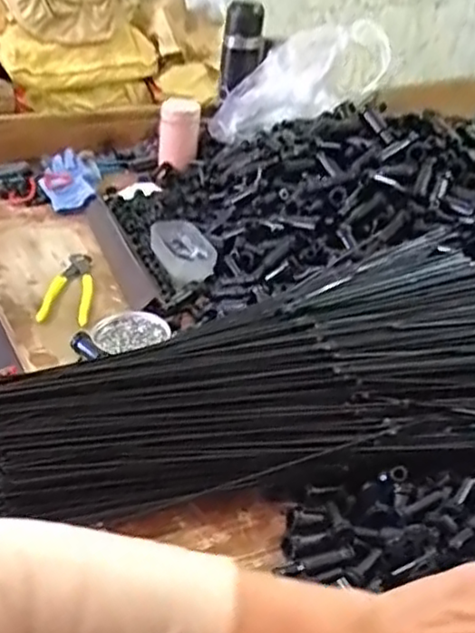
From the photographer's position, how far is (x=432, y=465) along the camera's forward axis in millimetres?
580

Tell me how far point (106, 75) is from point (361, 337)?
1.654 metres

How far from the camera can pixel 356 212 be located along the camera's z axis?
90.3 cm

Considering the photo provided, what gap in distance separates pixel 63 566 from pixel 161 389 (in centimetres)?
27.7

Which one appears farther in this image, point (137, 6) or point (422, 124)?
point (137, 6)

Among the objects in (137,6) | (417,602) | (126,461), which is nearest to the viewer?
(417,602)

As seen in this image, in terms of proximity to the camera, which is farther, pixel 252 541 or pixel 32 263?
pixel 32 263

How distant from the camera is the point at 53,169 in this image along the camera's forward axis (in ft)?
3.671

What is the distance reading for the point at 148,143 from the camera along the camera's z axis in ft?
4.031

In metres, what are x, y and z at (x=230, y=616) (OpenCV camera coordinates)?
(-0.002, 0.156, 0.323)

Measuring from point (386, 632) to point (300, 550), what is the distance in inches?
6.90

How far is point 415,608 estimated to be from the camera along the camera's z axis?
36.7cm

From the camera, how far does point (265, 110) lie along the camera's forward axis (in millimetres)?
1161

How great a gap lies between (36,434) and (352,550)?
0.276m

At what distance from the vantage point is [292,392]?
59.0 cm

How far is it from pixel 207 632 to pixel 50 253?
70.5cm

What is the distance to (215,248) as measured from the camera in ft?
3.045

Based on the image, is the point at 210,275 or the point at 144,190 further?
the point at 144,190

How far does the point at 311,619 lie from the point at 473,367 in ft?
1.161

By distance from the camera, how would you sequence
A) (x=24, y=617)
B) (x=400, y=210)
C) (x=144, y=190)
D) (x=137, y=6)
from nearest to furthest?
(x=24, y=617), (x=400, y=210), (x=144, y=190), (x=137, y=6)

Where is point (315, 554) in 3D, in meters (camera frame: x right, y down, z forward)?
(0.065, 0.194, 0.524)

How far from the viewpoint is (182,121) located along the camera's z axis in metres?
1.176

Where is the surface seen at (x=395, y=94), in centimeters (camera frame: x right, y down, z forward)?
(28.2, -38.5, 143.4)
